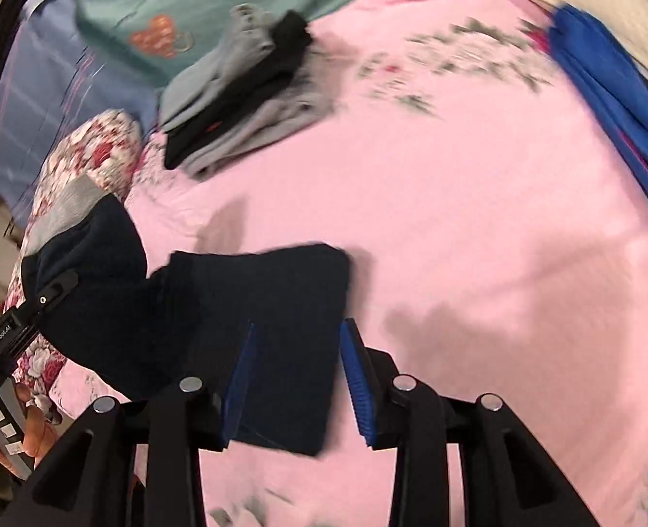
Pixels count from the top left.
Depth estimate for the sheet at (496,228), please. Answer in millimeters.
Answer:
196 mm.
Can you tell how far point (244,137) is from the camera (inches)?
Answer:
14.0 in.
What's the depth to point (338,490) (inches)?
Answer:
5.6 in.
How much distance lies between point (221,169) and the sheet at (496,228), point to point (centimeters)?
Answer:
38.1 cm.
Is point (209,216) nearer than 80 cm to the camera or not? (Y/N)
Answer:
Y.
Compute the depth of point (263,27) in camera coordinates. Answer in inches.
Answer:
11.4 in.
